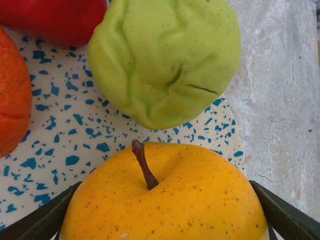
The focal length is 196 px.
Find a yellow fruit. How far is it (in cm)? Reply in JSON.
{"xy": [165, 200], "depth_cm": 6.1}
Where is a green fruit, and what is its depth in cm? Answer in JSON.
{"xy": [165, 55], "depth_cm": 6.8}
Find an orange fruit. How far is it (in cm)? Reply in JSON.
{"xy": [10, 90], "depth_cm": 6.1}
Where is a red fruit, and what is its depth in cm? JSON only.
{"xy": [50, 20], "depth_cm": 7.9}
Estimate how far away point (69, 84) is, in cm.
10.7
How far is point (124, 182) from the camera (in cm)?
7.3
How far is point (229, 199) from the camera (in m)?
0.063
